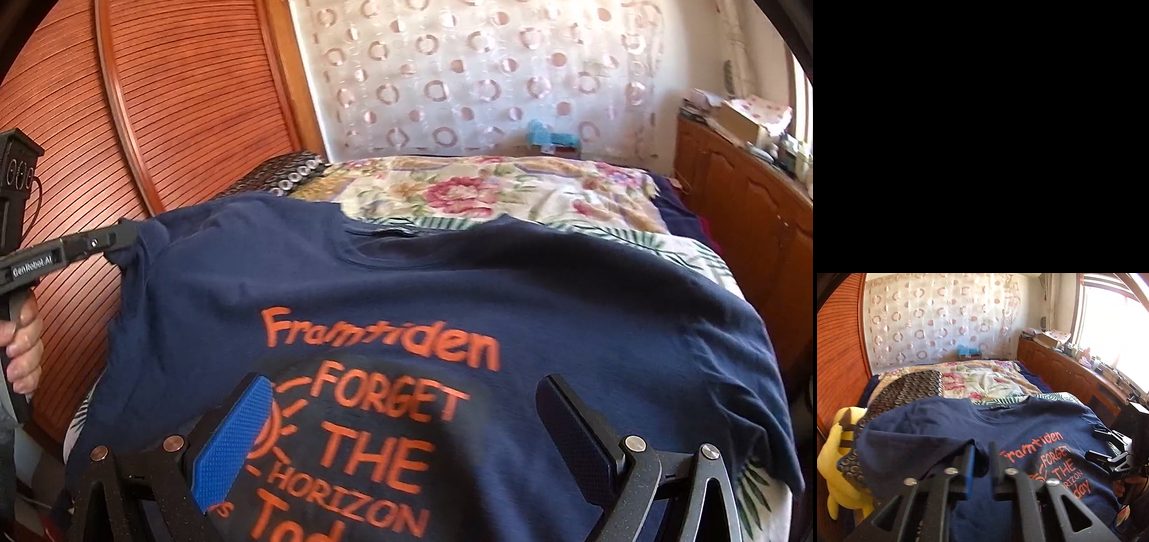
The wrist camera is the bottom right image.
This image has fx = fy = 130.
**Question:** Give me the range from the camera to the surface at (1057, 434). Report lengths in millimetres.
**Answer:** 294 millimetres

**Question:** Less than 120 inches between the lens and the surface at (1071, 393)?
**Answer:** Yes

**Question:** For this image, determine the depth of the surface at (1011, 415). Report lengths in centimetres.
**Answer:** 33.5 centimetres

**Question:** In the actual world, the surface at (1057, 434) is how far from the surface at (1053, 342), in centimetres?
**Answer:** 162.6 centimetres

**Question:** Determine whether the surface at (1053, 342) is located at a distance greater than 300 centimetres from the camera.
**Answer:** No

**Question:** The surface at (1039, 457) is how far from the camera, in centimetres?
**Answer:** 23.9 centimetres

